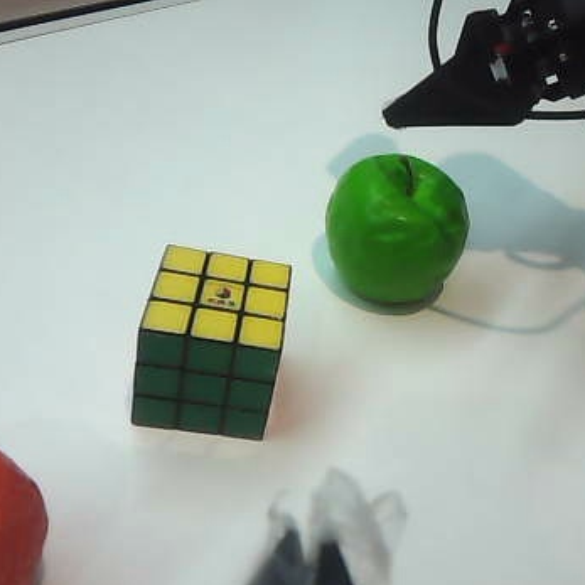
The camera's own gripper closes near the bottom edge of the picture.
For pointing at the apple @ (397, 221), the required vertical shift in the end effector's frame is down.
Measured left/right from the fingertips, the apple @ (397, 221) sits 1.5 cm to the right.
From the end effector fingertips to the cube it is 21.8 cm.
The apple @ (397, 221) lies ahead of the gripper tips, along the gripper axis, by 28.8 cm.
